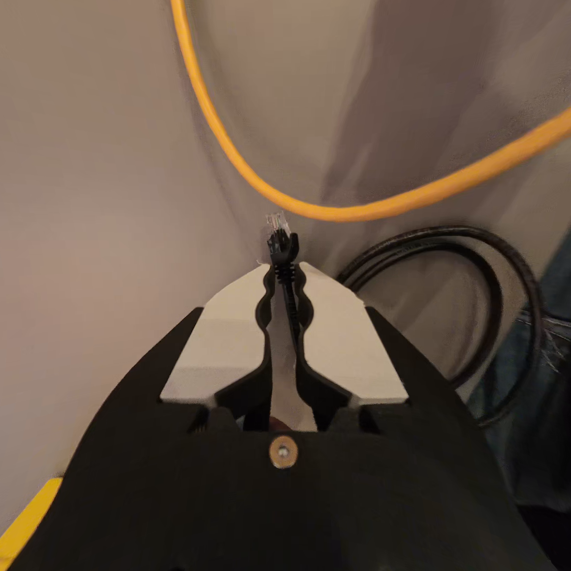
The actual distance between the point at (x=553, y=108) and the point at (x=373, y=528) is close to 21.1 cm.
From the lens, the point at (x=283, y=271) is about 13.0 cm away.
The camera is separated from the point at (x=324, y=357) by 7.3 cm.
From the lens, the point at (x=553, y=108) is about 13.1 cm away.
